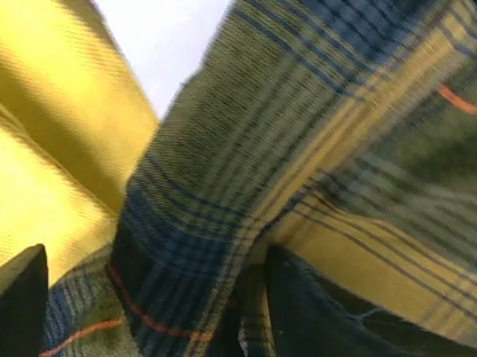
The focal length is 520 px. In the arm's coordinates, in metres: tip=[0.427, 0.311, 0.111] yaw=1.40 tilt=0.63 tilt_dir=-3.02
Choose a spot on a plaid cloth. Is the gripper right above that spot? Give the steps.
Plaid cloth: at (385, 115)
Going straight down, the gripper lands at: (156, 253)
Offset right in the picture ≈ 0.053 m
Offset up in the picture ≈ 0.044 m
Picture right, in the arm's axes = (cos(yaw), sin(yaw)) = (cos(1.40), sin(1.40)) = (0.170, 0.985)
Picture up, in the arm's axes = (-sin(yaw), cos(yaw)) = (-0.985, 0.170)
Move = offset right · picture right + offset up · picture up = 0.053 · (0.170, 0.985) + 0.044 · (-0.985, 0.170) = (-0.034, 0.060) m
Goal = tip + move = (0.427, 0.311) + (-0.034, 0.060) = (0.393, 0.371) m
Distance to move = √((-0.034)² + 0.060²) = 0.069 m
Lined up (within 0.02 m)? 0.069 ≥ 0.02, so no
